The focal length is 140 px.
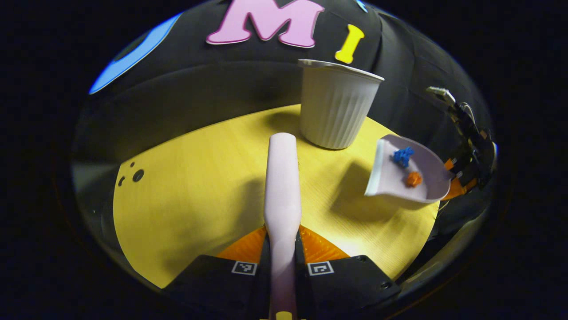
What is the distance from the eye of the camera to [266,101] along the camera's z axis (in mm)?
463

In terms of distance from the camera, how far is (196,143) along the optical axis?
12.73 inches

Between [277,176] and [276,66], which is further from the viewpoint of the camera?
[276,66]

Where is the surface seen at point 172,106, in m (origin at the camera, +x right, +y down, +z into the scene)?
(-0.325, -0.185, 0.284)

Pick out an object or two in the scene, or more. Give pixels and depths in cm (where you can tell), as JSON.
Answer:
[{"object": "dustpan", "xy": [405, 176]}, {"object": "bin", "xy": [335, 108], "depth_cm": 25.2}, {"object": "small broom", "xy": [281, 186], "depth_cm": 12.5}, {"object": "yellow desktop", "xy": [191, 186], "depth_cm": 23.2}]

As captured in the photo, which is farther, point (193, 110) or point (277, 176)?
point (193, 110)

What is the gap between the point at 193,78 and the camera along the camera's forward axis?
0.883ft

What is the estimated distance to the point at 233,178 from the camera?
25.8 centimetres

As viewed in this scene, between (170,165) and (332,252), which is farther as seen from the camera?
(170,165)

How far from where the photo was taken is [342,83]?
0.669 feet

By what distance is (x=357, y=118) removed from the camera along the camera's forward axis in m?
0.265

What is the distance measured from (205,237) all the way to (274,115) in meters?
0.433

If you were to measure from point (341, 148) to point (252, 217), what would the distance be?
275 mm

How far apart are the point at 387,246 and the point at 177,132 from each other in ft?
2.007

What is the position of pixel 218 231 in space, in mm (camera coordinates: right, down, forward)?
(-103, 121, 180)

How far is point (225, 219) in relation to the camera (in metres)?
0.197

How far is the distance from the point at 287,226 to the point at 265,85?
0.480 metres

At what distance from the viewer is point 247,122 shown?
40.7 centimetres
